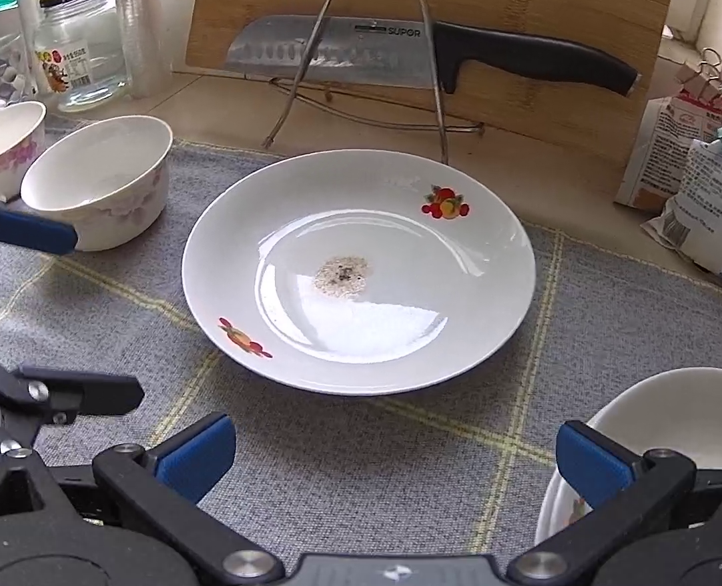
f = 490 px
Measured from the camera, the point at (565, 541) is 6 centimetres away.
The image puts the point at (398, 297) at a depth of 26 centimetres.
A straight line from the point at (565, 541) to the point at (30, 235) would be 24 centimetres long.
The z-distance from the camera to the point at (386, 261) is 28 centimetres.
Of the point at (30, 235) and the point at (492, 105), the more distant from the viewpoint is the point at (492, 105).
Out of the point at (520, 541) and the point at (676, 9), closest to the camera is the point at (520, 541).
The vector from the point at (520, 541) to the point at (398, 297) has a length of 14 centimetres.
